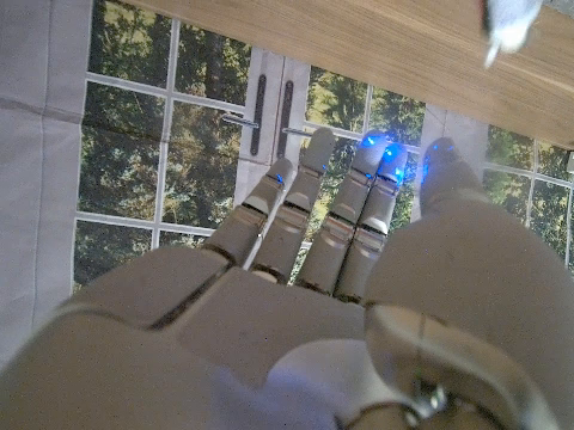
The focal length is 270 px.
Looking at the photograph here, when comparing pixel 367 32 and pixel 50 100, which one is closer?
pixel 367 32

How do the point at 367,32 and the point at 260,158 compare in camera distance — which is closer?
the point at 367,32

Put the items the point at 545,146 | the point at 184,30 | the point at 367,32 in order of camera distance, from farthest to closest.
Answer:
1. the point at 545,146
2. the point at 184,30
3. the point at 367,32

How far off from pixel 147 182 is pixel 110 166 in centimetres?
5.5

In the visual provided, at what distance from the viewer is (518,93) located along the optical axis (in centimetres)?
37.4

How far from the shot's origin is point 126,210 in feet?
1.565

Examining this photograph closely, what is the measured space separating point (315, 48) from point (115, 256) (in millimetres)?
441

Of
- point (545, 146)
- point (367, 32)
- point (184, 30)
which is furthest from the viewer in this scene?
point (545, 146)

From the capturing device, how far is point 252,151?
475 millimetres

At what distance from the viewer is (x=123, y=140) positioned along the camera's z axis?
46.9 centimetres

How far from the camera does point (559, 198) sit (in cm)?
50.8

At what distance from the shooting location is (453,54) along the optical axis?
33.6 centimetres

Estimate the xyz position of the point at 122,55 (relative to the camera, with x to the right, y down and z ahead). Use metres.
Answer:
(-0.244, -0.224, 0.463)

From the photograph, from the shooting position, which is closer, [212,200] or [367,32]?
[367,32]

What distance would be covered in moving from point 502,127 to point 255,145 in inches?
19.63

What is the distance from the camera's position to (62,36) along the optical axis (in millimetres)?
460

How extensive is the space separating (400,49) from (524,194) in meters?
0.415

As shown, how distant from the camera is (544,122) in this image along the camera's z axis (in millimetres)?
431

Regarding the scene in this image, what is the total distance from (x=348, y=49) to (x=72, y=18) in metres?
0.407

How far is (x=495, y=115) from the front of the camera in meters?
0.455

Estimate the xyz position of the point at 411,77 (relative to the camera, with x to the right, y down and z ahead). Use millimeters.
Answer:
(204, -208, 415)

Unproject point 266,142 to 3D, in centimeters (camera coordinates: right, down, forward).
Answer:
(-3.2, -11.4, 47.5)
